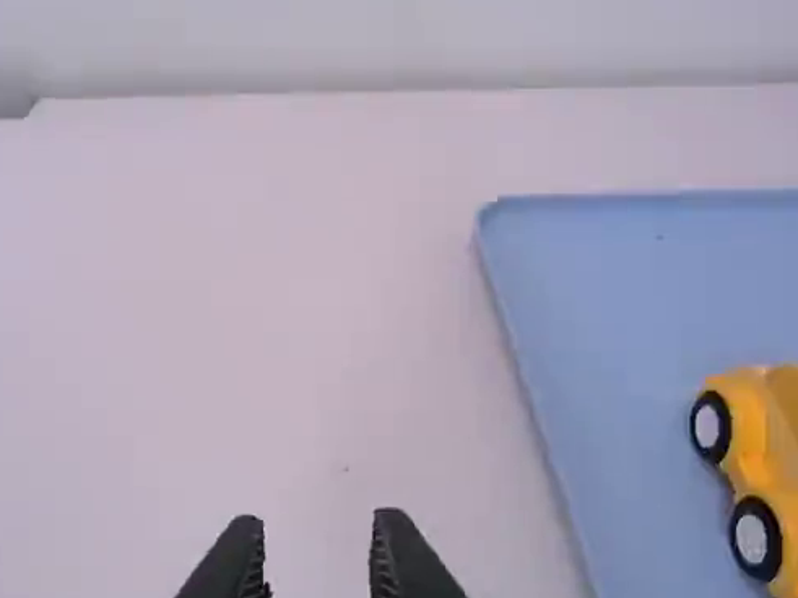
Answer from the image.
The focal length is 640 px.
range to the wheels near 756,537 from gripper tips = 21 centimeters.
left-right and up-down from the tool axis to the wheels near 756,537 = 16 centimeters to the right, 10 centimeters down.
